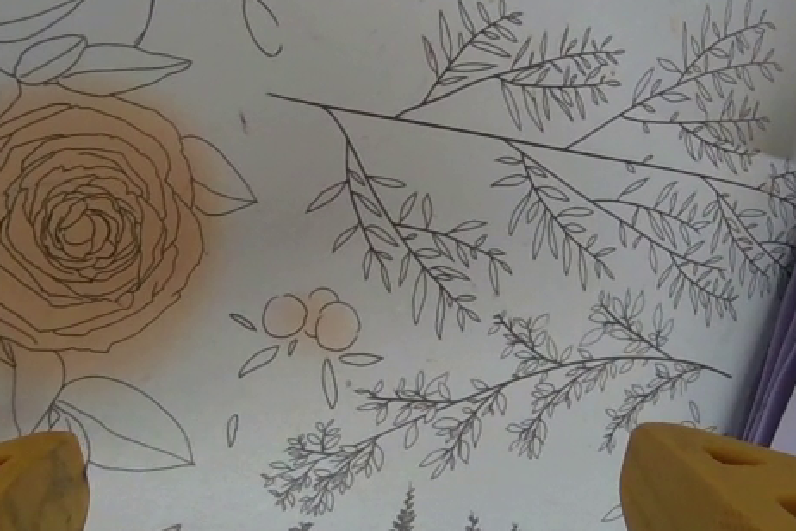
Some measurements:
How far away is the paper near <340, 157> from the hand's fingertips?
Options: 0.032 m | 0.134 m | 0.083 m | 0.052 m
0.052 m
